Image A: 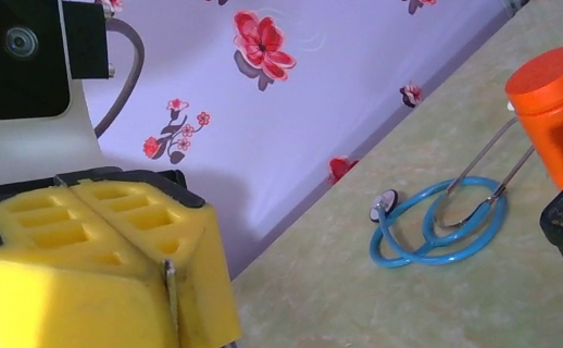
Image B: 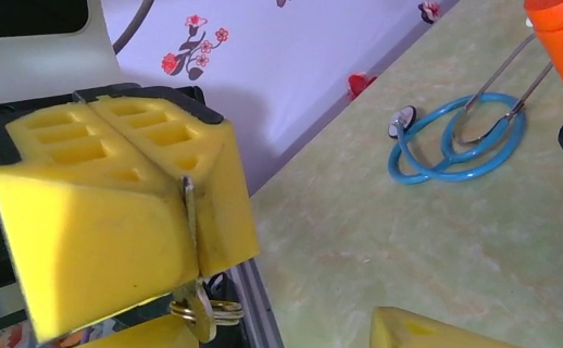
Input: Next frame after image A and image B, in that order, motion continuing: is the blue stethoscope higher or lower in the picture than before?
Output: Higher.
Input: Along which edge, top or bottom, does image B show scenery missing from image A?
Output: Bottom.
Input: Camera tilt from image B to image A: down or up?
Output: Up.
